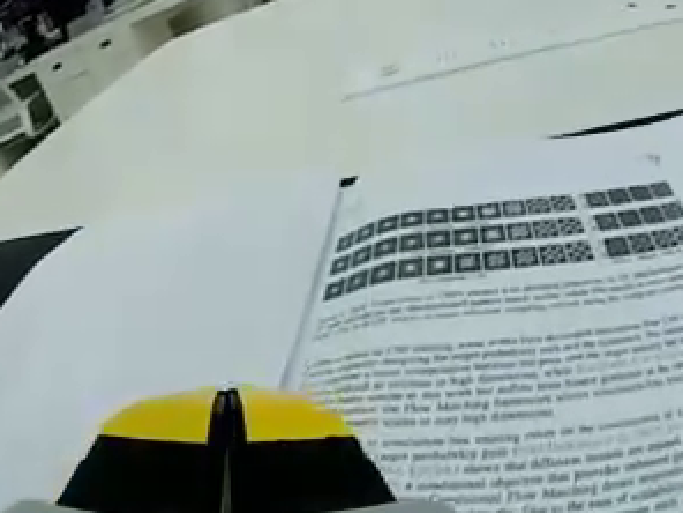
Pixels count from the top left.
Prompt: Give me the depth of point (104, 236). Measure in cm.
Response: It's 25.7 cm away.

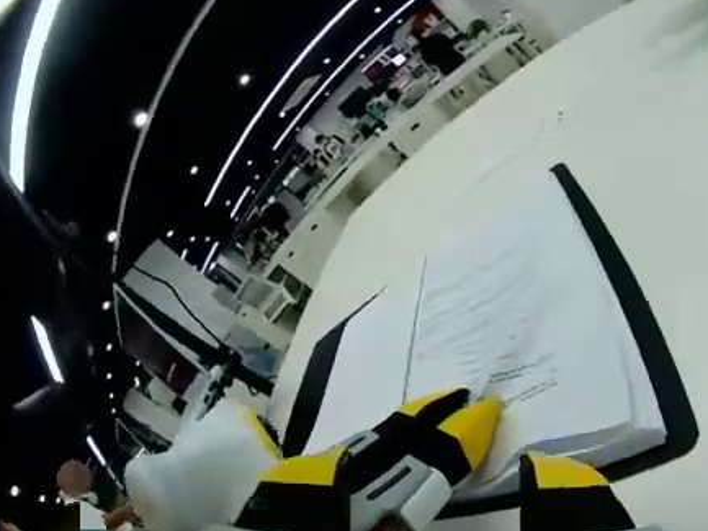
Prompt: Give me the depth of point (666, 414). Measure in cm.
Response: It's 9.5 cm away.

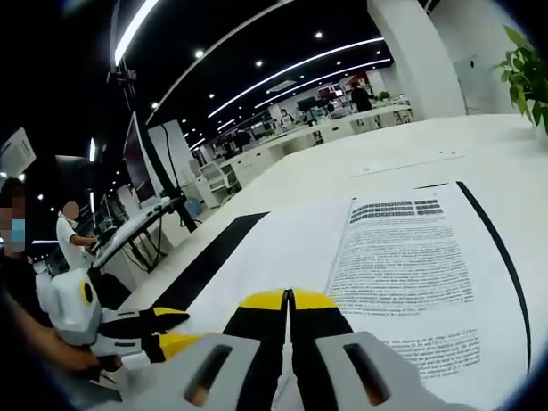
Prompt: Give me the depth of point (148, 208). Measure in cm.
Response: It's 41.4 cm away.

